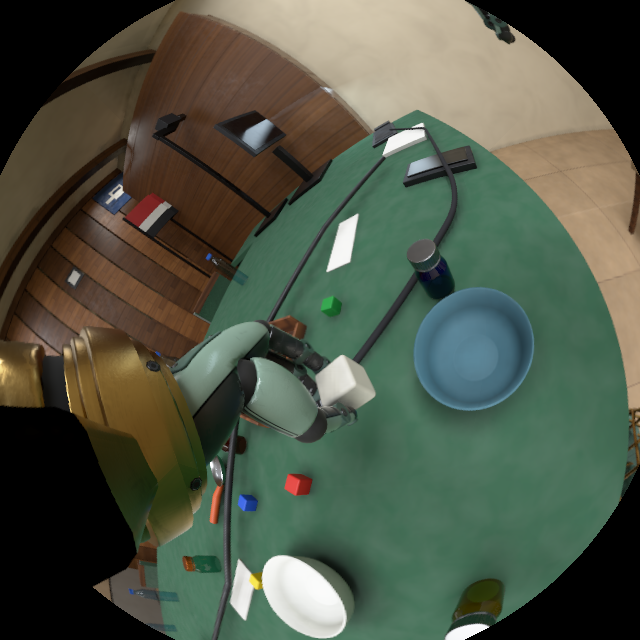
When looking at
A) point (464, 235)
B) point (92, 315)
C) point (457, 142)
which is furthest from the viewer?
point (92, 315)

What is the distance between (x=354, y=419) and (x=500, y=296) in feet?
0.59

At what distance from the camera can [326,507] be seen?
20.7 centimetres

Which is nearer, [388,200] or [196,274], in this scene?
[388,200]

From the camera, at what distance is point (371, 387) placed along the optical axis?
0.437 feet

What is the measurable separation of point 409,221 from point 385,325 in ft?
0.79

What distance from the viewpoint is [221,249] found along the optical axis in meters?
2.79

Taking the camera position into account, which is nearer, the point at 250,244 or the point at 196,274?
the point at 250,244

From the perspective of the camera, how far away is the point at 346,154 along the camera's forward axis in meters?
1.16

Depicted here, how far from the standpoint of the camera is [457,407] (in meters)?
0.14

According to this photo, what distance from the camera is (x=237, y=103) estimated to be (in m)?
0.99

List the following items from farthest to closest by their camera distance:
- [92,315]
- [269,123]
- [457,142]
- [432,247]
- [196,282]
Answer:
[196,282]
[92,315]
[269,123]
[457,142]
[432,247]

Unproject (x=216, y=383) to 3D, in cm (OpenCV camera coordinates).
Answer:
(-3.2, 2.0, 5.9)

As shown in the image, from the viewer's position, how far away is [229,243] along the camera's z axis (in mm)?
2649

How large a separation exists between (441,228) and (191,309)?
3198 mm

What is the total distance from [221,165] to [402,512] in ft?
8.29

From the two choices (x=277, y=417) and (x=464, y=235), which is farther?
(x=464, y=235)

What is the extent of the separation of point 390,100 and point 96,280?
3932mm

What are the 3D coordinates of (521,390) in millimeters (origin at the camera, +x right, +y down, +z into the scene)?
(199, 70, 132)

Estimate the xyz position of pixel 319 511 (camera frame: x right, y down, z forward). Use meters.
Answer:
(-0.001, 0.266, 0.209)

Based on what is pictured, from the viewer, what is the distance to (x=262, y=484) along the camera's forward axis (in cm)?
30.2

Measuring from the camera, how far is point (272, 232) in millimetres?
1243

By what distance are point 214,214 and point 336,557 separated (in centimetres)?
294.6
